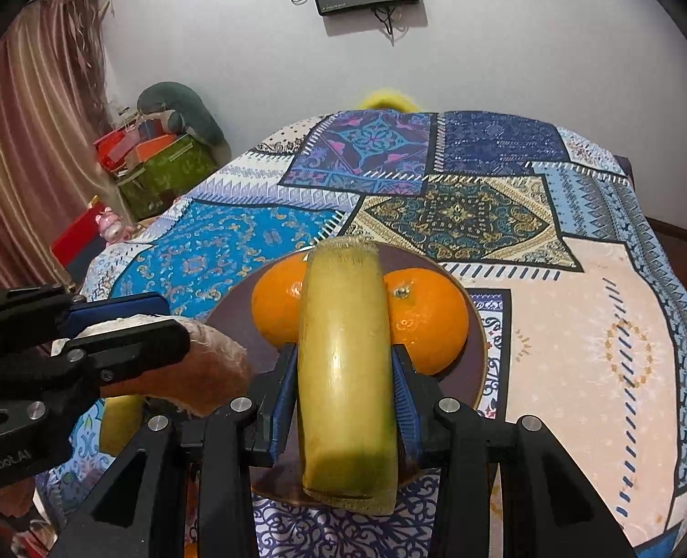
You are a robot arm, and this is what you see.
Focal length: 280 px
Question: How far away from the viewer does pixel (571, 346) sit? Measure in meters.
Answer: 0.140 m

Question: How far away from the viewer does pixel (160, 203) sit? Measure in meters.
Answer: 1.191 m

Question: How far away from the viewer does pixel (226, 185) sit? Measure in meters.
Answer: 0.404 m

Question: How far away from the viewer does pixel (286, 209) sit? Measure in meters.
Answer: 0.347 m

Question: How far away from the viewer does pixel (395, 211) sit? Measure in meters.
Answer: 0.313 m

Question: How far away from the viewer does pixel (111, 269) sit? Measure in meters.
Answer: 0.278 m

